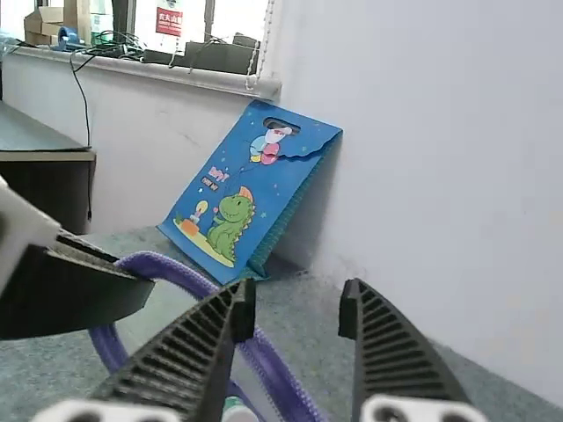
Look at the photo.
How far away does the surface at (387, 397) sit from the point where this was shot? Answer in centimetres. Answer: 8 centimetres
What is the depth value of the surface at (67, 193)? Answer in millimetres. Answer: 1305 millimetres
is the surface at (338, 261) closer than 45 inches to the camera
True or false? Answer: true
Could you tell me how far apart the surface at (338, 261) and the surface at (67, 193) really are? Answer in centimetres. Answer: 109 centimetres
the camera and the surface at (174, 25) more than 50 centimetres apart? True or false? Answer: true
